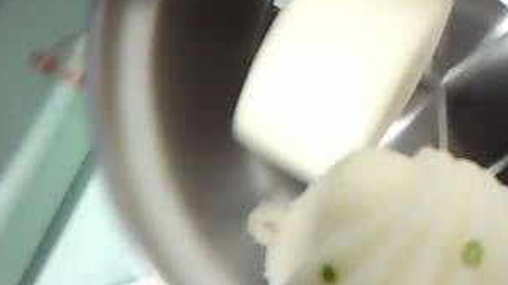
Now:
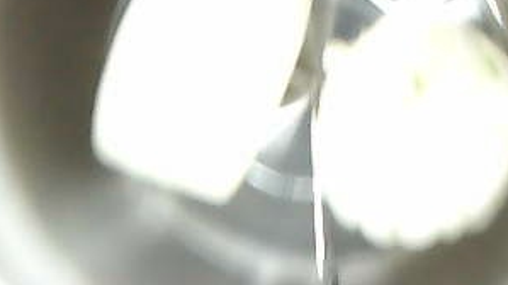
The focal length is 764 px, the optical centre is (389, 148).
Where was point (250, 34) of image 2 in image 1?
[393, 26]
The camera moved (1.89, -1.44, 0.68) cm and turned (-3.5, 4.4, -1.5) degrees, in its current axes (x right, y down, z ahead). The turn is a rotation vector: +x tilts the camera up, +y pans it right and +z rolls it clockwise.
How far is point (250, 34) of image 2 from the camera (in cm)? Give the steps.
In image 1: (393, 26)
Lens distortion: small
With the camera's turn undone = (393, 26) rotated by (3.5, -4.4, 1.5) degrees = (338, -23)
Disparity in x = 338 - 250 = 88 px
Pixels from centre = 338 - 389 = -51 px
Depth = (focal length × move right - pixels from centre × move ahead) / disparity = (764 × 1.89 - (-51) × 0.68) / 88 = (1443.96 - (-34.68)) / 88 = 1478.64 / 88 = 16.8 cm
